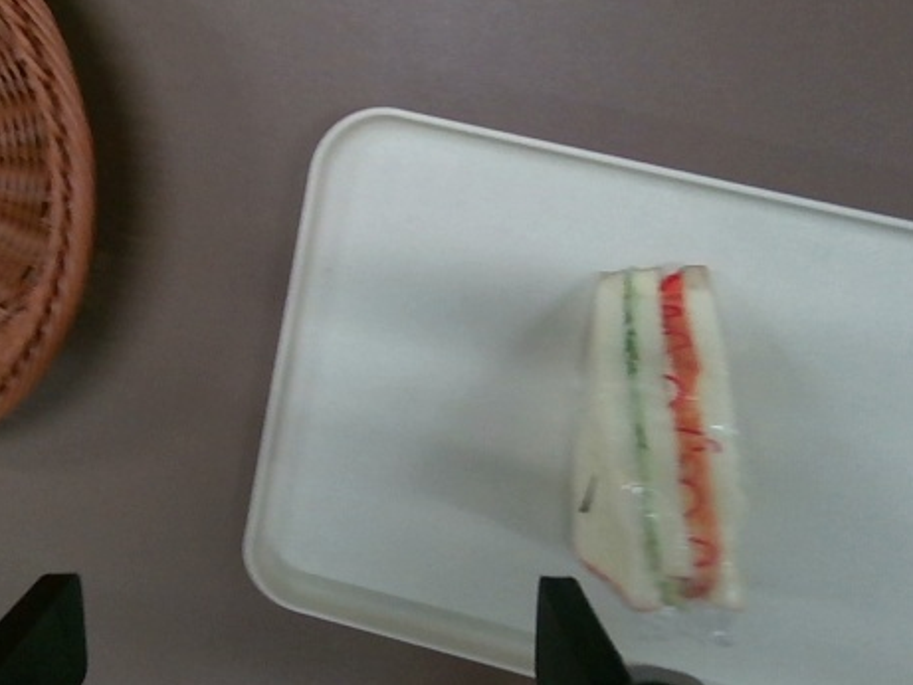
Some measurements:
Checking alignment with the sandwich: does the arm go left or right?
right

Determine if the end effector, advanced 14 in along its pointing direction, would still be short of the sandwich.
nope

